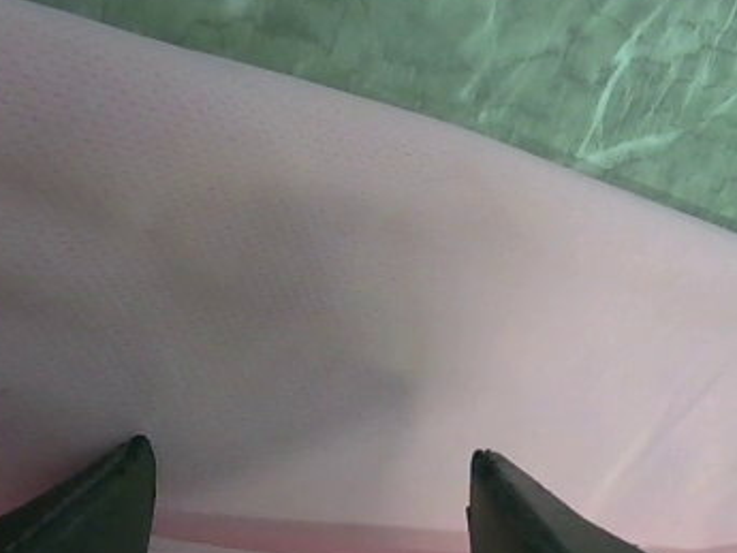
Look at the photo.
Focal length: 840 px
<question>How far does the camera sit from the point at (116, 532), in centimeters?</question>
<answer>Around 12.4 cm.</answer>
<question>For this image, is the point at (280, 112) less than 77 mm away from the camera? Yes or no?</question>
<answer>no</answer>
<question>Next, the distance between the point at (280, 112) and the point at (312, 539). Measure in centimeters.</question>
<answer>It comes to 9.3 cm.</answer>
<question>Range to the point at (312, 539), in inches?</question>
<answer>Depth: 7.0 in.</answer>
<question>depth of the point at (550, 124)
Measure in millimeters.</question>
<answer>I'd say 172 mm.</answer>
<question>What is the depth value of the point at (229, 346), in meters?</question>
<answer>The depth is 0.150 m.</answer>
